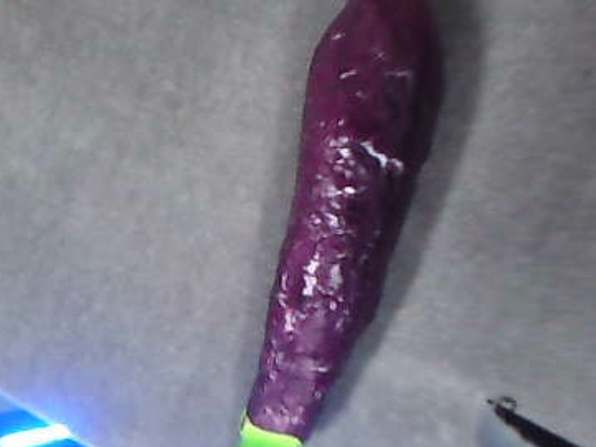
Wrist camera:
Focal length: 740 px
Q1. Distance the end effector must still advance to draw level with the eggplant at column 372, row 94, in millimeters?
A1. 105 millimeters.

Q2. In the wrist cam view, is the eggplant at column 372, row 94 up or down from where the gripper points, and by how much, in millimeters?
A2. 43 millimeters up.

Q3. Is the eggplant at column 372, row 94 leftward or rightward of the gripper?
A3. Right.

